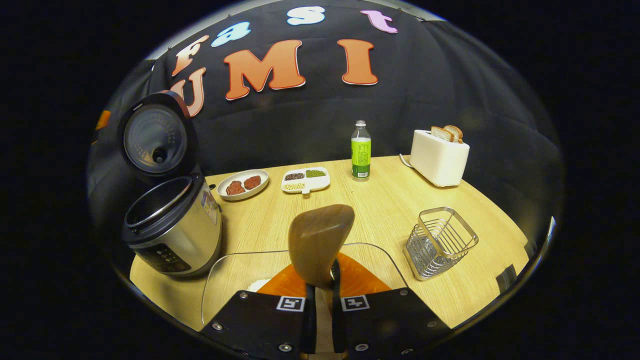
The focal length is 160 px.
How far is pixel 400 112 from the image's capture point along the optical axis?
0.627 meters

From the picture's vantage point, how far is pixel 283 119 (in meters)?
0.631

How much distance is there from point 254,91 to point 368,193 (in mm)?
646

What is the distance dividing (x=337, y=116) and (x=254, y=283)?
70.6 centimetres

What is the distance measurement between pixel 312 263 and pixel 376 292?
1.84 inches

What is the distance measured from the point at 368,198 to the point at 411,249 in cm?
21.5

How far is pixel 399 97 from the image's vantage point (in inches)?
23.10

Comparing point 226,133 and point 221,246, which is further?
point 226,133

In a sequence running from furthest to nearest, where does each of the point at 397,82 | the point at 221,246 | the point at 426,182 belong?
the point at 397,82 > the point at 426,182 > the point at 221,246

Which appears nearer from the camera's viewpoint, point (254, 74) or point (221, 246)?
point (221, 246)

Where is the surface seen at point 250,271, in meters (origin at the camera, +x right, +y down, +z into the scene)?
(-0.128, 0.181, 0.228)

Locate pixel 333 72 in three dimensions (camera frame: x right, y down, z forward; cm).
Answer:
(5.3, -53.3, 52.5)

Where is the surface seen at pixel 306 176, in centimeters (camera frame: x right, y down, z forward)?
(-5.1, -2.7, 55.5)

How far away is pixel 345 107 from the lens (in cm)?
61.8

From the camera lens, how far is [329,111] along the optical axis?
627 mm

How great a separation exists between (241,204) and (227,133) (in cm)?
43.8

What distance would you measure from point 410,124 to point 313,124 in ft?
1.570

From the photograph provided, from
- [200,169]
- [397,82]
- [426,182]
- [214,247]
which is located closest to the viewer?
[214,247]

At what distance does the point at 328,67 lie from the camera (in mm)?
508

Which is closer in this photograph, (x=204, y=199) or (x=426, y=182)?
(x=204, y=199)

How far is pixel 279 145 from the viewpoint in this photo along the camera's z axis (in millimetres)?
698

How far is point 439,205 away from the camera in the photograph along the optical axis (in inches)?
13.27

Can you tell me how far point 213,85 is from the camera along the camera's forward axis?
0.477m
